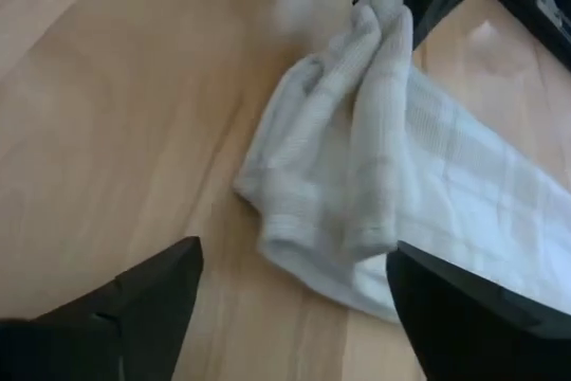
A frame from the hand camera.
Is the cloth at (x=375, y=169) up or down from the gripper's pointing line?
up

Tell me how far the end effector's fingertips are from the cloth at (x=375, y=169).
about 38 mm

